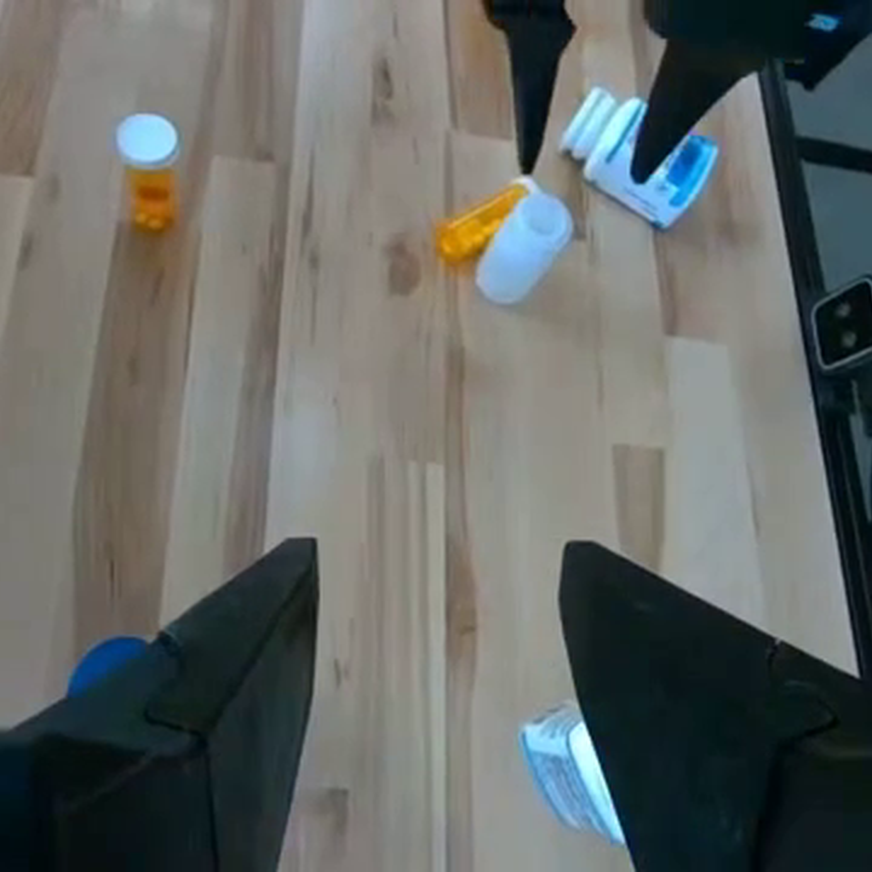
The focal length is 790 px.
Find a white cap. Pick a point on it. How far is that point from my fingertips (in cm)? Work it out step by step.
Where the fingertips would meet: pixel (455, 579), depth ~ 11.0 cm
White cap: pixel (144, 136), depth ~ 35.5 cm
Ahead = object depth - fingertip depth = 35.5 - 11.0 = 24.5 cm
Right of the fingertips ~ -11.9 cm
Down from the fingertips ~ -15.8 cm
Straight-line distance = sqrt(ahead**2 + right**2 + down**2) = sqrt(24.5**2 + (-11.9)**2 + (-15.8)**2) = 31.5 cm
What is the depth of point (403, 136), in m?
0.46
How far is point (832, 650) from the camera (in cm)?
41.7
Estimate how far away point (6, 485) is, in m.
0.35
